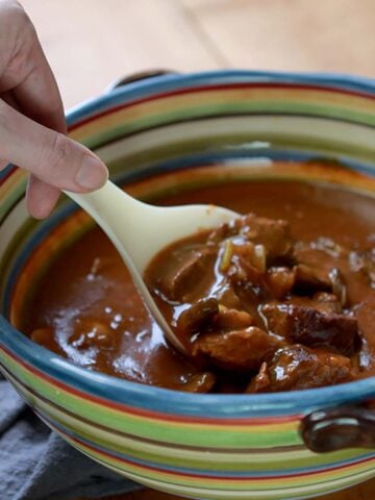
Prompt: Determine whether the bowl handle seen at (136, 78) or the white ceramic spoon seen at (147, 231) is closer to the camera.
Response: The white ceramic spoon.

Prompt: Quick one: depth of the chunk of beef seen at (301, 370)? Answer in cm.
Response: About 64.4 centimetres.

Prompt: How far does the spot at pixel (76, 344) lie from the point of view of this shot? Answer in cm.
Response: About 73.7 centimetres.

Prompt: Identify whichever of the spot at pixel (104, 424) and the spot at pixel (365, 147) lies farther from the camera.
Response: The spot at pixel (365, 147).

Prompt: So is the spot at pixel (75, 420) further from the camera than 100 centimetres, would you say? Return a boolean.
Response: False

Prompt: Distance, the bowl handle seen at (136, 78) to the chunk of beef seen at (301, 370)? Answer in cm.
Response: About 31.5 centimetres.

